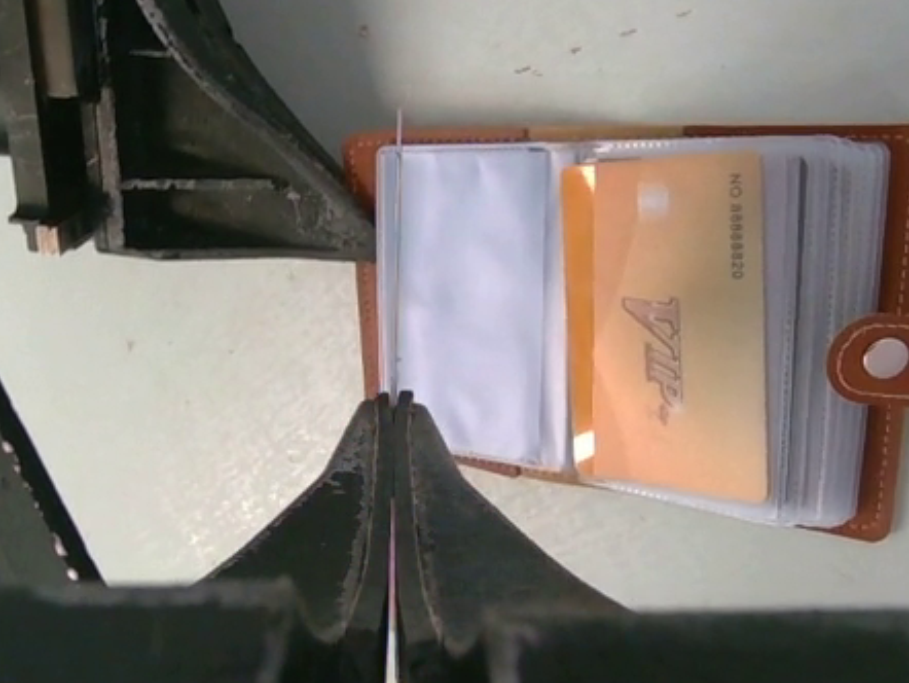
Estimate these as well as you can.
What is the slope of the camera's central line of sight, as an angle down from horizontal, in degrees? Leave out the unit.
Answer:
61
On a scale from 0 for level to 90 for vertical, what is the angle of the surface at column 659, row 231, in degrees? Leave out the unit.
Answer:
7
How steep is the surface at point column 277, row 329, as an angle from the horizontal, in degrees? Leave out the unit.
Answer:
0
